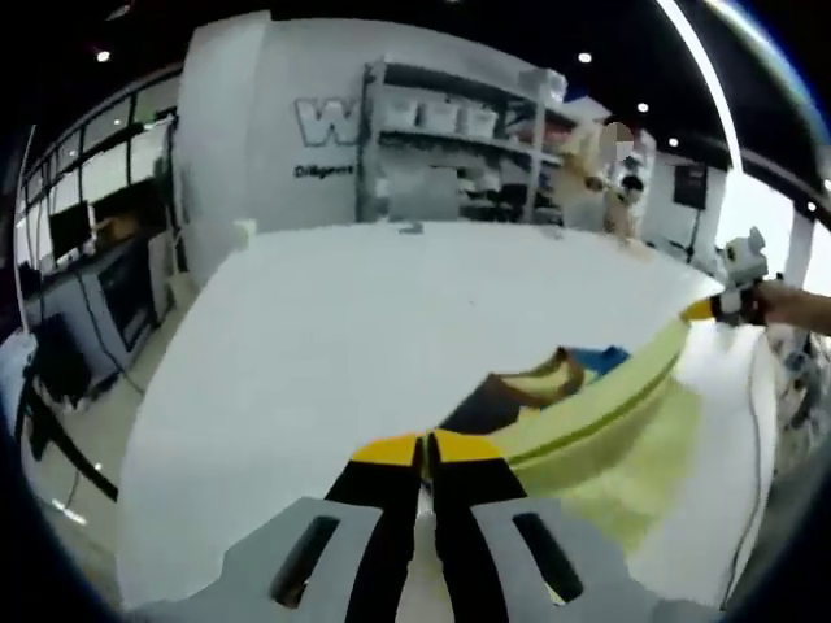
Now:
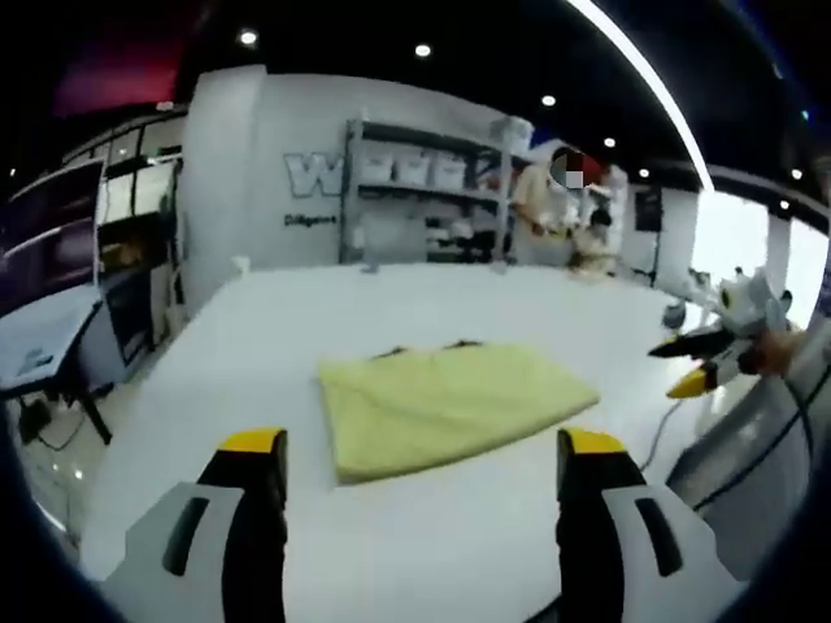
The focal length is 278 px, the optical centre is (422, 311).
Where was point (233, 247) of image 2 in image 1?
[239, 203]
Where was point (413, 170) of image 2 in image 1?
[440, 117]
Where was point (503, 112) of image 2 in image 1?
[534, 65]
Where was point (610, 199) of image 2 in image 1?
[641, 164]
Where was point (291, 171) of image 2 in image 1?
[302, 119]
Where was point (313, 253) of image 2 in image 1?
[328, 206]
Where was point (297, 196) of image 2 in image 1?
[309, 145]
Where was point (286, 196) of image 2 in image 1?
[296, 146]
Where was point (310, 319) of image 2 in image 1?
[356, 320]
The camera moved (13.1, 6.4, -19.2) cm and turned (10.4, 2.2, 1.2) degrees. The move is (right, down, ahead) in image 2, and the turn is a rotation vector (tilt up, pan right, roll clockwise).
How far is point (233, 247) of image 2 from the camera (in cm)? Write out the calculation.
In image 1: (239, 203)
Lens distortion: too large to triangulate
Depth ≈ 206.8 cm
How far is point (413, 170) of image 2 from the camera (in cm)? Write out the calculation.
In image 1: (440, 117)
Lens distortion: too large to triangulate
Depth ≈ 223.9 cm
